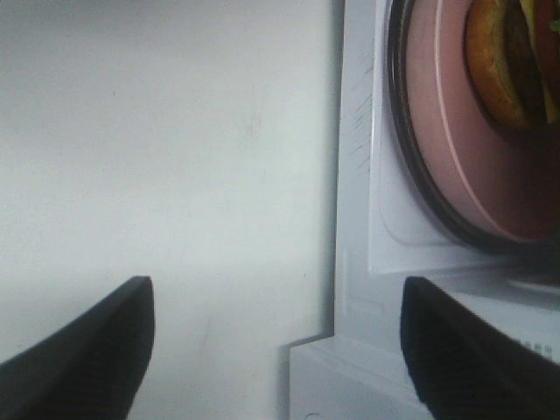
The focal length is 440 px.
<question>Give the sideways, vertical and forward/back distances from the fingertips to the burger at (512,61). Answer in meters. Just the number. Positive means right and down and forward.</question>
<answer>(0.144, -0.052, 0.174)</answer>
